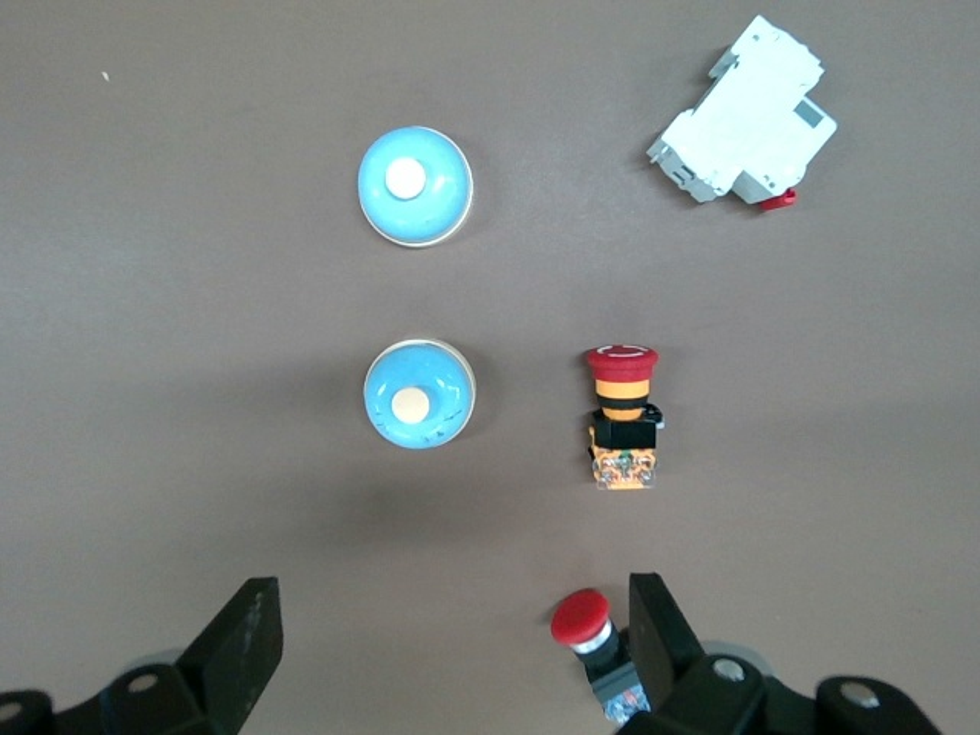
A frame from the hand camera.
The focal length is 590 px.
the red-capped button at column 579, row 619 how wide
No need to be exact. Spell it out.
Three centimetres.
